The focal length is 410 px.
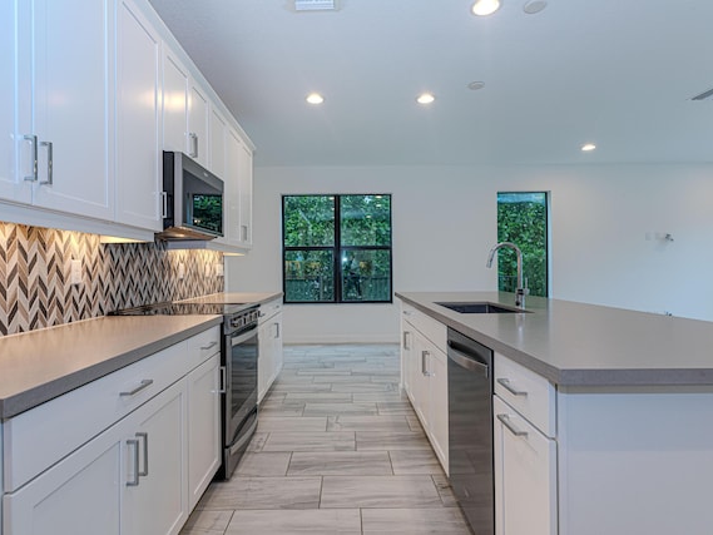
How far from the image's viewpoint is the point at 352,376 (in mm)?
4251

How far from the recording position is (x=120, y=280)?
7.29 feet

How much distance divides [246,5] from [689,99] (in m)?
4.04

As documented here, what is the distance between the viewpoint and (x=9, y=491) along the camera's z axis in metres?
0.77

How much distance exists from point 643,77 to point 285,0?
2.93 meters

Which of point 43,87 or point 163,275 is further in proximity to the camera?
point 163,275

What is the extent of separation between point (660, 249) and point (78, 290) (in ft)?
24.6

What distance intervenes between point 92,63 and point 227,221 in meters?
1.78

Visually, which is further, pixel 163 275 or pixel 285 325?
pixel 285 325

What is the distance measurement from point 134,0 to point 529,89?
10.1 ft

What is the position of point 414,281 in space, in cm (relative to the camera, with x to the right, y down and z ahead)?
(86, 21, 620)

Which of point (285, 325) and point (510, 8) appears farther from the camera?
point (285, 325)

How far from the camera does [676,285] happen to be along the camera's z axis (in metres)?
6.40

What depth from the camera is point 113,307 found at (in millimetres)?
2136

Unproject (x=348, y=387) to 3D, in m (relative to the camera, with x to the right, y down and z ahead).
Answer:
(-0.07, 1.13, 3.85)

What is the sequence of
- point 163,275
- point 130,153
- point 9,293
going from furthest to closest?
point 163,275
point 130,153
point 9,293

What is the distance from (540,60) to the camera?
305 centimetres

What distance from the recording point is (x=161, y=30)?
6.51 feet

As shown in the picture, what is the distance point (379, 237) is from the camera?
6224 mm

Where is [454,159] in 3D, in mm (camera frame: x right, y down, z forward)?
(1397, -1548, 5916)

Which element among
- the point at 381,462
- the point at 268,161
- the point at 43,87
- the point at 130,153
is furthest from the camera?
the point at 268,161

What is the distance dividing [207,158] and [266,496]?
2075 millimetres

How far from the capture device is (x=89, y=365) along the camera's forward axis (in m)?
1.01
